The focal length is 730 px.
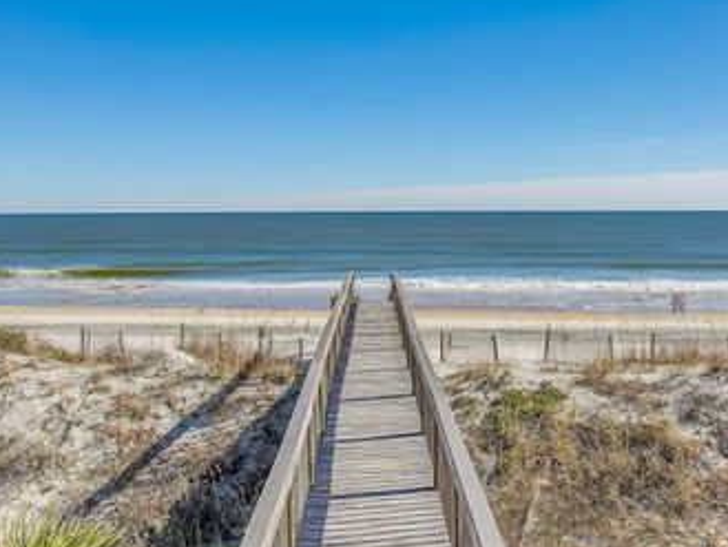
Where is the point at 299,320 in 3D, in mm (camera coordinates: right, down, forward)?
(-2309, 1732, 27195)

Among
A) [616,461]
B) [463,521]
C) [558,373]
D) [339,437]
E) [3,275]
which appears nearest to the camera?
[463,521]

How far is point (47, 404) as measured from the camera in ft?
45.1

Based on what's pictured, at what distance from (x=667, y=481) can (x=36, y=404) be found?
35.8 ft

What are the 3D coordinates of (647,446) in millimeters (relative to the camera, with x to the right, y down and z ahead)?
(4328, 2633, 10947)

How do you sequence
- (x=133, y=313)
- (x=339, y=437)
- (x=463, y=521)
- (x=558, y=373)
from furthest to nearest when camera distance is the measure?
(x=133, y=313)
(x=558, y=373)
(x=339, y=437)
(x=463, y=521)

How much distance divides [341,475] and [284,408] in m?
6.01

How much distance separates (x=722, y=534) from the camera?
8765 millimetres

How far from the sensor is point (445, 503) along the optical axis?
616 cm

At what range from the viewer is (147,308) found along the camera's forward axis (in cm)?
3256

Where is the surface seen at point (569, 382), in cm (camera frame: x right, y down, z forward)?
(400, 210, 1397)

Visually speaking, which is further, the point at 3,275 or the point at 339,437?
the point at 3,275

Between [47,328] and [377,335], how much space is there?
1599 cm

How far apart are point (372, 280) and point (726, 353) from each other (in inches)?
1067

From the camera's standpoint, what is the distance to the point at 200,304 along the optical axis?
34.3 metres

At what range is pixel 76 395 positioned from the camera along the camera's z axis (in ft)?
45.9

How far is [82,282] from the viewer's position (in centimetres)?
4351

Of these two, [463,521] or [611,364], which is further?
[611,364]

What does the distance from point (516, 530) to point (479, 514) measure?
547cm

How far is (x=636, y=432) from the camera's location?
11292mm

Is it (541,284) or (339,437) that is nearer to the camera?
(339,437)

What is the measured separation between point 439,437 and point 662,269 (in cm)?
4497

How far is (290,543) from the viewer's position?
18.4ft
